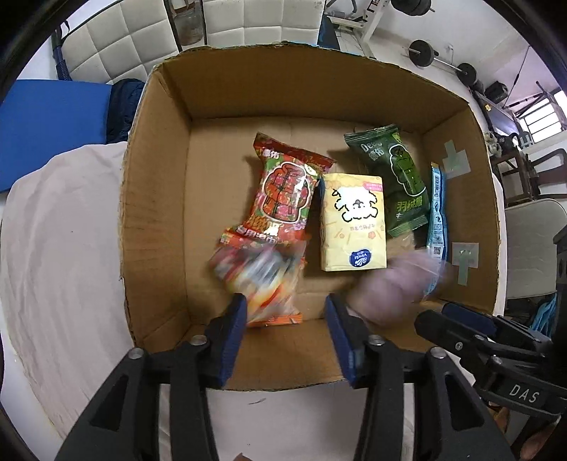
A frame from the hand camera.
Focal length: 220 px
[request] i need the depth for the red packet @ (287,184)
(in millimetres)
[reply] 198
[request] Find the depth of the yellow tissue pack @ (353,223). (in millimetres)
[reply] 194
[request] What's the depth of the blurred orange snack bag @ (264,280) in this frame? (in millimetres)
[reply] 173
[request] Distance of the open cardboard box @ (156,213) from camera < 300 mm?
[reply] Yes.
[request] What is the distance between the camera and the blue packet @ (438,213)? (in millimetres)
[reply] 214
[request] What's the depth of the green packet @ (400,177) in this frame? (in millimetres)
[reply] 195
